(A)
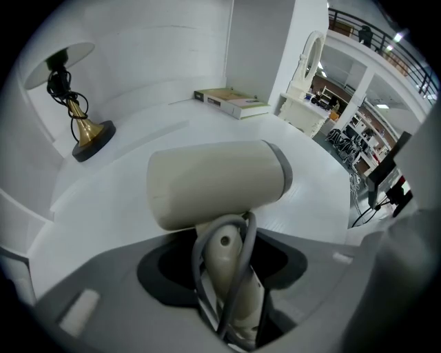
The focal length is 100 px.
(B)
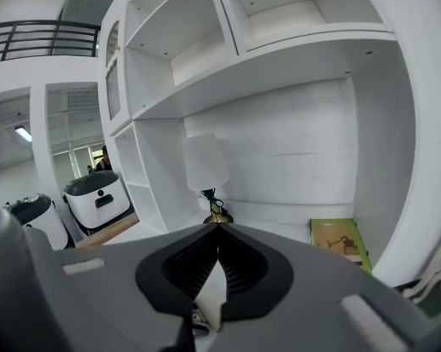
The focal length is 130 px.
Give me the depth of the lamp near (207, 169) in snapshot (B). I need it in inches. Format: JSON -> {"value_in": 15.5}
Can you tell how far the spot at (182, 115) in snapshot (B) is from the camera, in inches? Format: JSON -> {"value_in": 20.1}
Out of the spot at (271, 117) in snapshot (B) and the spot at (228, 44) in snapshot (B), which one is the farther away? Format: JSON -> {"value": "spot at (271, 117) in snapshot (B)"}
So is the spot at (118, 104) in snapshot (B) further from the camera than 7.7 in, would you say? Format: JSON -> {"value": true}
